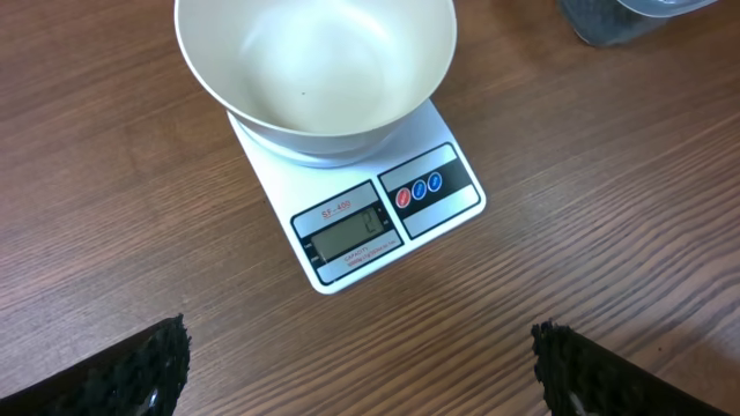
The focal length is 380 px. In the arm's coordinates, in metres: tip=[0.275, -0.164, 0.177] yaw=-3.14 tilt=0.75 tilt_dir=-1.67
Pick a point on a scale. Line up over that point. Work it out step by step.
Scale: at (365, 208)
Going straight down, the gripper lands at: (344, 328)
Gap right in the picture ≈ 0.012 m
Gap up in the picture ≈ 0.085 m
Picture right, in the arm's axes = (cos(yaw), sin(yaw)) = (cos(-3.14), sin(-3.14)) = (-1.000, -0.002)
Picture up, in the arm's axes = (-sin(yaw), cos(yaw)) = (0.002, -1.000)
Move = gap right × picture right + gap up × picture up = 0.012 × (-1.000, -0.002) + 0.085 × (0.002, -1.000) = (-0.012, -0.085) m
Goal = tip + move = (0.275, -0.164) + (-0.012, -0.085) = (0.263, -0.249) m
Distance to move = √((-0.012)² + (-0.085)²) = 0.086 m
Already lined up (within 0.02 m)? 0.086 ≥ 0.02, so no
